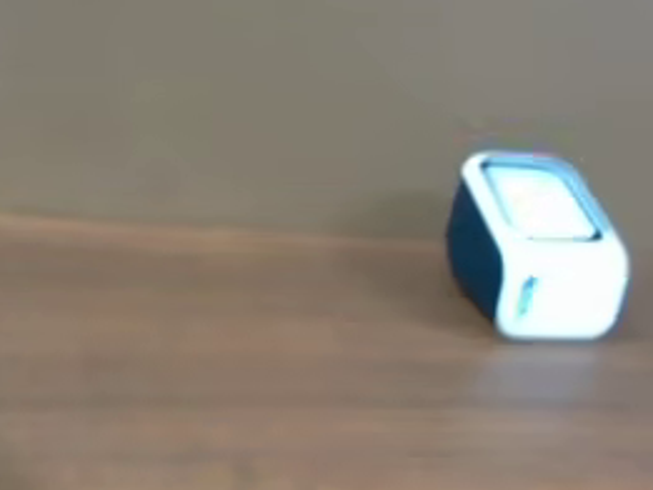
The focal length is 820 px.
breadth of the scanner at (541, 246):
0.120 m
